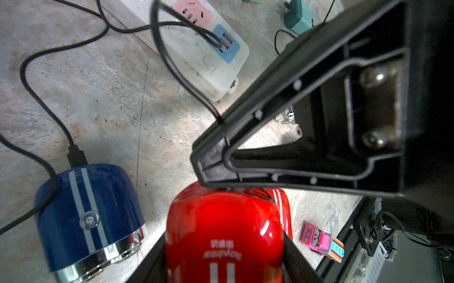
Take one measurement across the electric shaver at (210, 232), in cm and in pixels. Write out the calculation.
Actual size ≈ 5.6 cm
Edges: (165, 232), (283, 232)
Apparent size = 283 - 165 = 118 px
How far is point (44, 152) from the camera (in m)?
0.121
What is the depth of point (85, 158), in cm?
13.2
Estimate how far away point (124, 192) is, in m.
0.122
